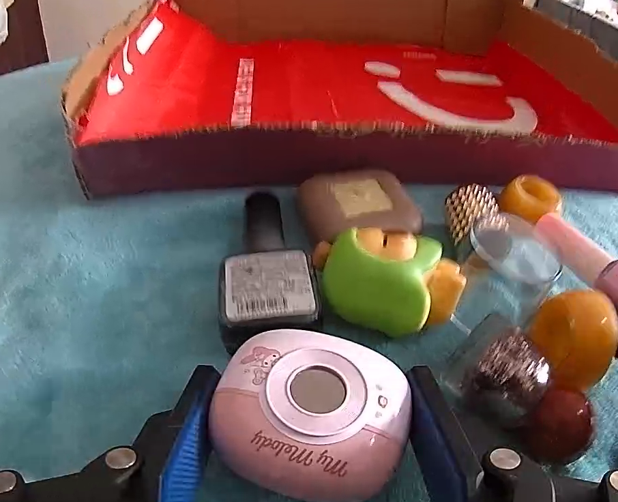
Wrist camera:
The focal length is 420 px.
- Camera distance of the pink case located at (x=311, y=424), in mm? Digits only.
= 90
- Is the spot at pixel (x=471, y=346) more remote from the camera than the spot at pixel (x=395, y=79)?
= no
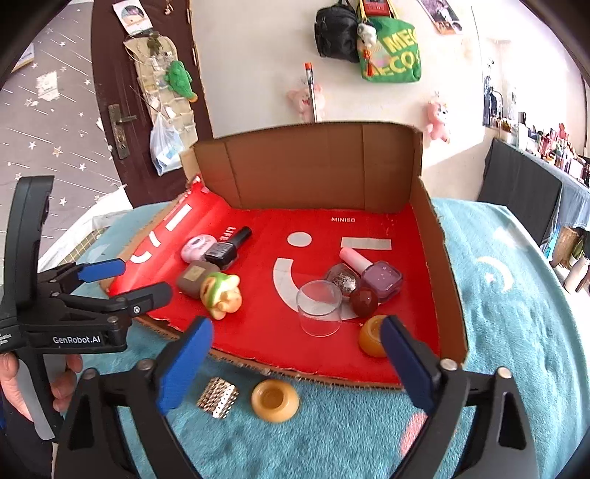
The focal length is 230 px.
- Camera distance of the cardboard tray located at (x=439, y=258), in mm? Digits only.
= 162
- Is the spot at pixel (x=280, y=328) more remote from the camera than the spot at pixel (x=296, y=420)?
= yes
